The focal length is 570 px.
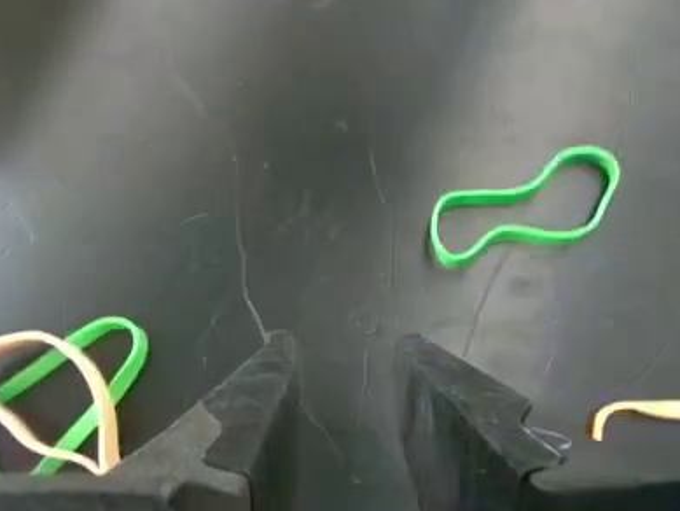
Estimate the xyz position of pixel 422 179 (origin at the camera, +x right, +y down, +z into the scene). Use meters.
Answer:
(0.030, -0.028, 0.212)

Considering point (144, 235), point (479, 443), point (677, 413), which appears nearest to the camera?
point (479, 443)

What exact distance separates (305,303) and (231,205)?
4.7cm

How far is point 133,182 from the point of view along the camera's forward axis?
21.5cm

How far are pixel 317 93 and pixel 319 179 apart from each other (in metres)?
0.037

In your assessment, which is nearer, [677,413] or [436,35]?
[677,413]

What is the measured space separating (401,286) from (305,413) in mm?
55

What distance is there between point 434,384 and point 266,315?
4.86 inches

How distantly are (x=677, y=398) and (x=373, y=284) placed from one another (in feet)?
0.341

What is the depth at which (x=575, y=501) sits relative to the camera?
5.1 centimetres

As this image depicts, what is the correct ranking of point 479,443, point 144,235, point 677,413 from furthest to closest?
point 144,235 > point 677,413 > point 479,443

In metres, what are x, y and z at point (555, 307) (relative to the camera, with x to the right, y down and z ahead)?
(0.073, 0.018, 0.198)

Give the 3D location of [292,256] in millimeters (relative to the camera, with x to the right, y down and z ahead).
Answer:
(-18, 0, 206)

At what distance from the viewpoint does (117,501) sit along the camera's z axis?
3.4 centimetres

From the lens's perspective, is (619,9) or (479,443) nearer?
(479,443)

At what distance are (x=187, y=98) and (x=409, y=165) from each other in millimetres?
93

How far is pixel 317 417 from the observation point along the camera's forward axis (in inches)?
7.48

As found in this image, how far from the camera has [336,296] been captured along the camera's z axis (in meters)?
0.201

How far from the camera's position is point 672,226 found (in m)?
0.205

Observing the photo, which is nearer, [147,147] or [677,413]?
[677,413]

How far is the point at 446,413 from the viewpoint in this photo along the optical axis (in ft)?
0.259

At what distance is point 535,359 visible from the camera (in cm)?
19.3

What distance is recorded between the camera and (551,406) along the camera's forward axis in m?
0.189
